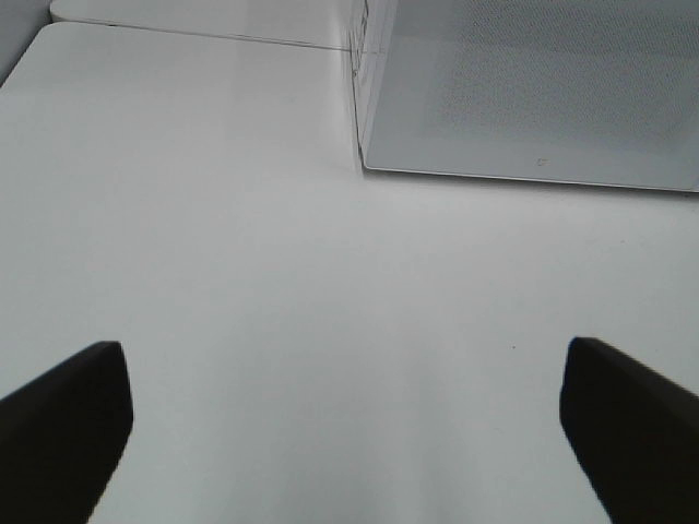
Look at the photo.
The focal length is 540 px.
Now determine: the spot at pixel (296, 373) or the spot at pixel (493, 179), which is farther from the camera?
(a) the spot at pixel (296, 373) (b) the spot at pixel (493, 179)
(b) the spot at pixel (493, 179)
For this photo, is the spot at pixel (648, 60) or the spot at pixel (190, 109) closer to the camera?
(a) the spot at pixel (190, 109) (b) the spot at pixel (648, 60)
(b) the spot at pixel (648, 60)
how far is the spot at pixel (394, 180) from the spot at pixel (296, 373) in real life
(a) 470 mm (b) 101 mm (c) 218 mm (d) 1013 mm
(c) 218 mm
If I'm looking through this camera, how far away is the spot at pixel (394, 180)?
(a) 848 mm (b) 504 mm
(b) 504 mm
